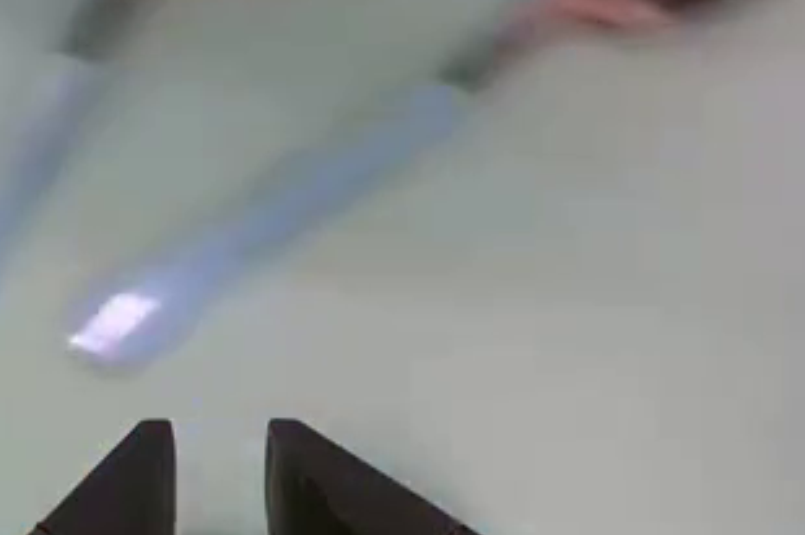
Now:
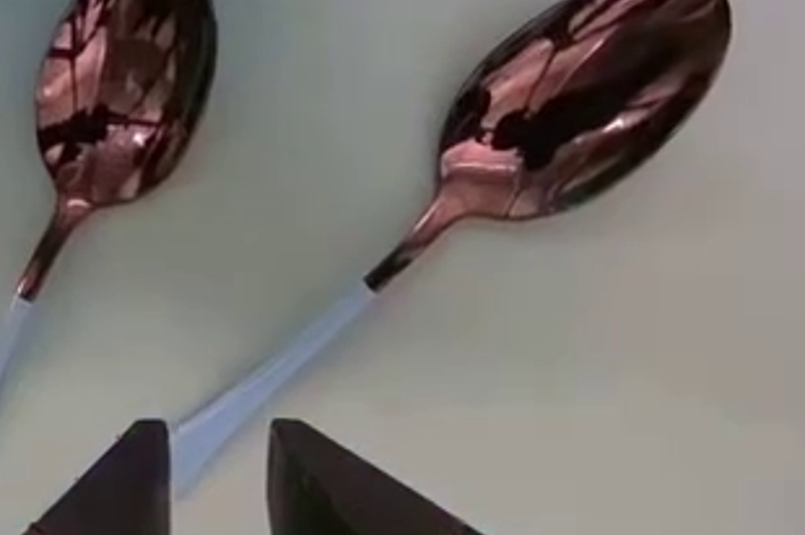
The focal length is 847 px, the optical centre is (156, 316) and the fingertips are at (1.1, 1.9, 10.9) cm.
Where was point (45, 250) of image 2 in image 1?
[104, 2]
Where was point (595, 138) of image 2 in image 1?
out of view
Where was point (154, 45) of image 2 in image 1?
out of view
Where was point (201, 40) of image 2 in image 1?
out of view
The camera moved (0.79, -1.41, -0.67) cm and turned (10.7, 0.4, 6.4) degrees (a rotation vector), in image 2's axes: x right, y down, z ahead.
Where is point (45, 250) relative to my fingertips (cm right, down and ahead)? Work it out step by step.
Same point in image 1: (104, 2)
Lens distortion: small
With the camera's turn undone = (104, 2) rotated by (-10.7, -0.4, -6.4) degrees = (76, 179)
Shift in y = 179 − 250 = -71 px
Pixels from centre = 179 − 316 = -137 px
Depth = (focal length × move down − pixels from centre × move ahead) ÷ shift = (847 × (-1.41) − (-137) × (-0.67)) ÷ (-71) = (-1194.27 − 91.79) ÷ (-71) = -1286.06 ÷ (-71) = 18.1 cm
Right of the camera = (x − centre x) × depth ÷ focal length = (45 − 156) × 18.1 ÷ 847 = -2.4 cm
Down from the camera = (y − centre y) × depth ÷ focal length = (250 − 316) × 18.1 ÷ 847 = -1.4 cm
From the fingertips = (right, down, depth) − fingertips = (-2.4, -1.4, 18.1) − (1.1, 1.9, 10.9) = (-3.5, -3.3, 7.2) cm
Between the fingers? no
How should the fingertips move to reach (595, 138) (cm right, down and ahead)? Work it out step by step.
Same point in image 1: out of view, so can't triangulate
Depth ≈ 15.2 cm
Right of the camera = (x − centre x) × depth ÷ focal length = (595 − 156) × 15.2 ÷ 847 = 7.9 cm
Down from the camera = (y − centre y) × depth ÷ focal length = (138 − 316) × 15.2 ÷ 847 = -3.2 cm
From the fingertips = (right, down, depth) − fingertips = (7.9, -3.2, 15.2) − (1.1, 1.9, 10.9) = (6.8, -5.1, 4.3) cm
Between the fingers? no
